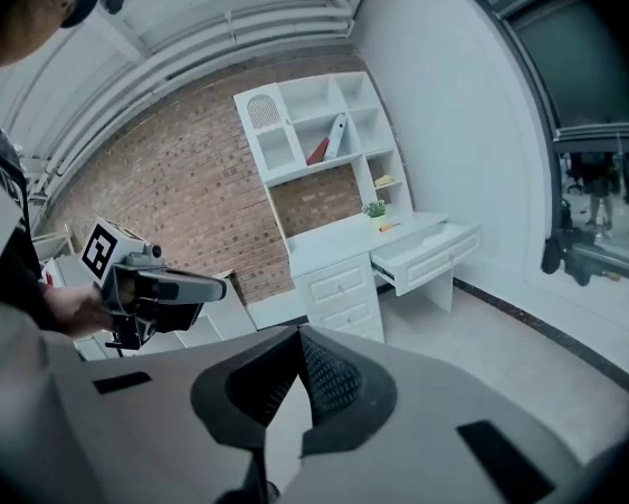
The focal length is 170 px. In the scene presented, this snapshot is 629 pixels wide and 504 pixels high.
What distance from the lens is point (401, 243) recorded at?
861 mm

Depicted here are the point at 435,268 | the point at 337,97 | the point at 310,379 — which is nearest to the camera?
the point at 310,379

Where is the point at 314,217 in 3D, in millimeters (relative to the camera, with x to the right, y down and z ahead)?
(1, -293, 1400)

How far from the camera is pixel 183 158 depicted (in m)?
1.068

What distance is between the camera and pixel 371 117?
1.104m

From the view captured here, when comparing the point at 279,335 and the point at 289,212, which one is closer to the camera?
the point at 279,335

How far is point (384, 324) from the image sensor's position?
1.250 meters

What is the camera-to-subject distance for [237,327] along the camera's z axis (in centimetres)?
129.4

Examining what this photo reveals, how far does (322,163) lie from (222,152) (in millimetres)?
840

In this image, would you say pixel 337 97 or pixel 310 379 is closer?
pixel 310 379

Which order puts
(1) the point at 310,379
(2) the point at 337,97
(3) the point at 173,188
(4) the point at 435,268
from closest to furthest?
(1) the point at 310,379
(4) the point at 435,268
(2) the point at 337,97
(3) the point at 173,188

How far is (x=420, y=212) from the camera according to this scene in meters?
1.120

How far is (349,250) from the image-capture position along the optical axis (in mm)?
869

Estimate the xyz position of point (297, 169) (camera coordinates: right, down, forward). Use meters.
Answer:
(-0.100, -0.519, 0.981)

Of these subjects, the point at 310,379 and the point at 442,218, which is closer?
the point at 310,379

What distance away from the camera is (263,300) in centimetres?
149.4

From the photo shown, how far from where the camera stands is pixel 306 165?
987mm

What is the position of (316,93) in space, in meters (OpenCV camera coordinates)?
(0.041, -1.261, 1.030)

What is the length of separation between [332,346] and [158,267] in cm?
25.2

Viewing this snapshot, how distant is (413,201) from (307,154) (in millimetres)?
1105

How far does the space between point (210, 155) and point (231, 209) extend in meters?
0.497

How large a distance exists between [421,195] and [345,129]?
34.45 inches

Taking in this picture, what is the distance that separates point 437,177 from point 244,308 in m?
1.921
